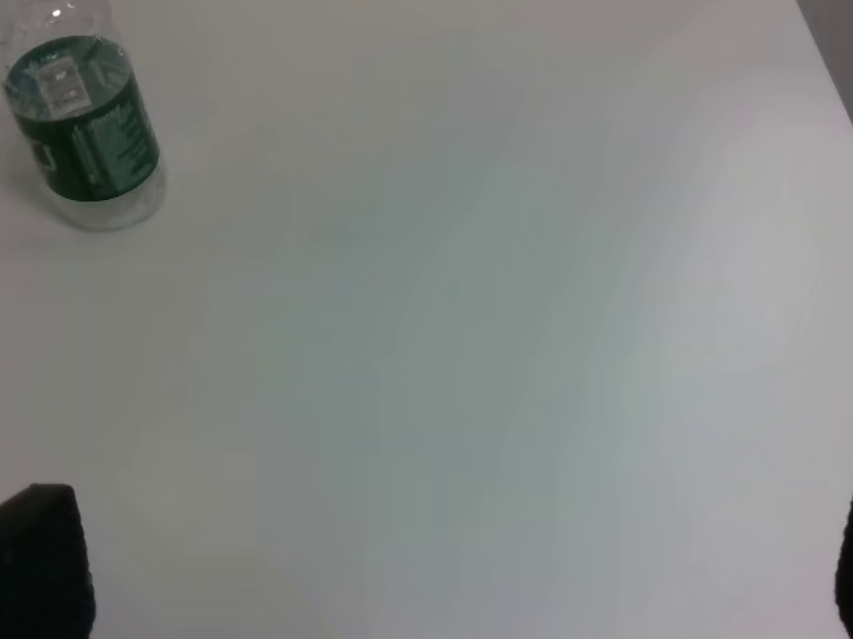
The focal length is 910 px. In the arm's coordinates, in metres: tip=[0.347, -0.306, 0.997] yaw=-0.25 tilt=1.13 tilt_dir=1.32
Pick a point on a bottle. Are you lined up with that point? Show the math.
Bottle: pixel (60, 66)
Spot straight below the gripper: below the image
Error right in the image ≈ -0.149 m
Error up in the image ≈ 0.268 m
Image right, in the arm's axes = (cos(yaw), sin(yaw)) = (cos(-0.25), sin(-0.25)) = (0.969, -0.247)
Image up, in the arm's axes = (-sin(yaw), cos(yaw)) = (0.247, 0.969)
Move = error right * image right + error up * image up = -0.149 * (0.969, -0.247) + 0.268 * (0.247, 0.969) = (-0.078, 0.296) m
Goal = tip + move = (0.347, -0.306) + (-0.078, 0.296) = (0.269, -0.010) m
Distance to move = sqrt((-0.078)^2 + 0.296^2) = 0.306 m
Lined up (within 0.02 m)? 0.306 >= 0.02, so no
